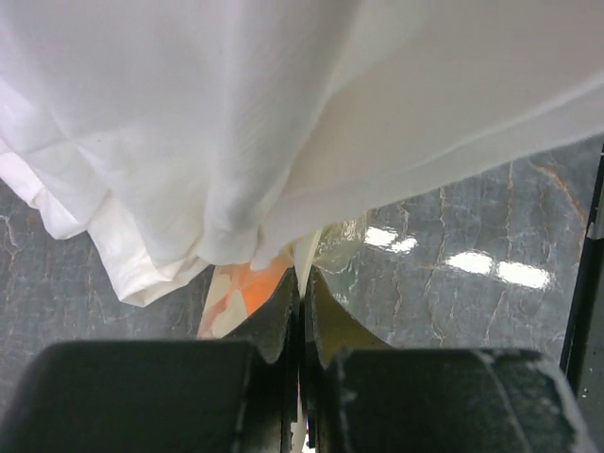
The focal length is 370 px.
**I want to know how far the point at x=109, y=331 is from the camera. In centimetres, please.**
Its depth is about 37.5 centimetres.

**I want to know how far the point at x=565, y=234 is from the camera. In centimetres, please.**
Its depth is about 37.3 centimetres.

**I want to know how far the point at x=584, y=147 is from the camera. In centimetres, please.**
Its depth is about 38.3 centimetres.

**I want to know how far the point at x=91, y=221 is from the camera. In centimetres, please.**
Its depth is about 33.9 centimetres.

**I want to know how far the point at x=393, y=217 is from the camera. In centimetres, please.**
Its depth is about 38.1 centimetres.

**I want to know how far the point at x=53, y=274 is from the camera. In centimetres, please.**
Its depth is about 38.4 centimetres.

